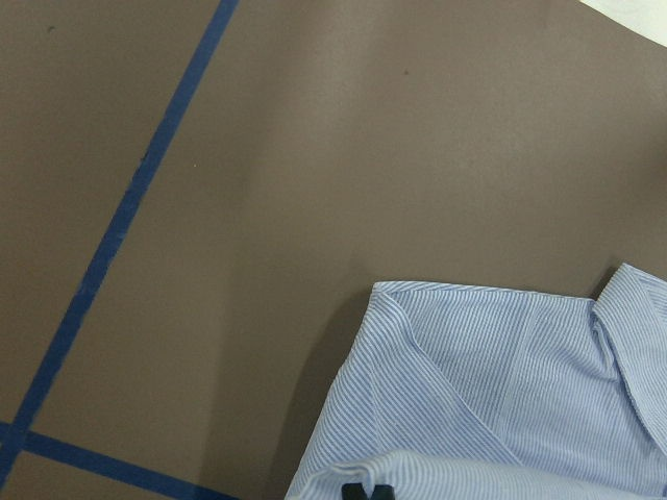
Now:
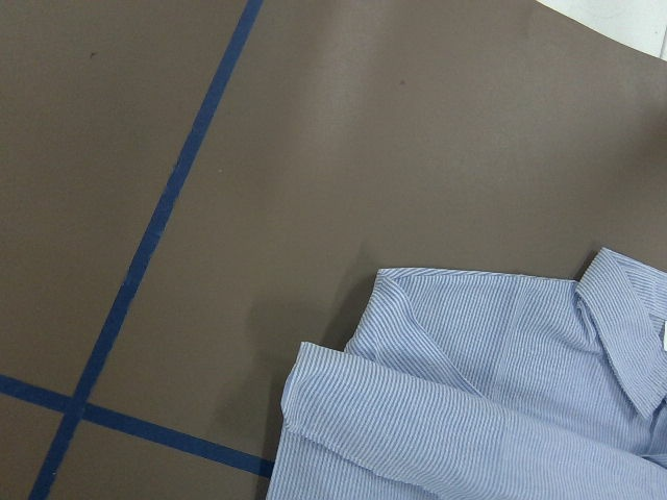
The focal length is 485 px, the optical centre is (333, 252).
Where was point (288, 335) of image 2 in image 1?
[268, 355]
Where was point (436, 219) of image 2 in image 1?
[439, 226]
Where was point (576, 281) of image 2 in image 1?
[593, 300]
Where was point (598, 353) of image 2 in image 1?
[615, 380]
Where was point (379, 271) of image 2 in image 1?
[375, 285]
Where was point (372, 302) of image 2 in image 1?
[366, 321]
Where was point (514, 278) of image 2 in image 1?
[525, 295]
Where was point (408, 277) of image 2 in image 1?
[406, 292]
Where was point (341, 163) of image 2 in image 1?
[334, 160]
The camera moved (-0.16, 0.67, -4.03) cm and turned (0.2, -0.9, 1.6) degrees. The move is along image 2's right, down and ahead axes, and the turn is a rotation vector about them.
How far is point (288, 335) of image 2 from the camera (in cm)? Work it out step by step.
Match in image 1: (268, 355)
Lens distortion: small
With the camera's turn undone = (268, 355) rotated by (-0.2, 0.9, -1.6) degrees = (279, 358)
Shift in y = 358 - 335 = 23 px
Pixels from centre = 358 - 252 = 106 px
Depth = (focal length * move down - pixels from centre * move ahead) / shift = (485 * 0.67 - 106 * (-4.03)) / 23 = (324.95 - (-427.18)) / 23 = 752.13 / 23 = 32.7 cm
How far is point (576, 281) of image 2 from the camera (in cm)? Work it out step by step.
Match in image 1: (593, 300)
Lens distortion: small
With the camera's turn undone = (593, 300) rotated by (-0.2, 0.9, -1.6) degrees = (604, 295)
Shift in x = 604 - 576 = 28 px
Pixels from centre = 604 - 333 = 271 px
Depth = (focal length * move right - pixels from centre * move ahead) / shift = (485 * (-0.16) - 271 * (-4.03)) / 28 = (-77.6 - (-1092.13)) / 28 = 1014.53 / 28 = 36.2 cm
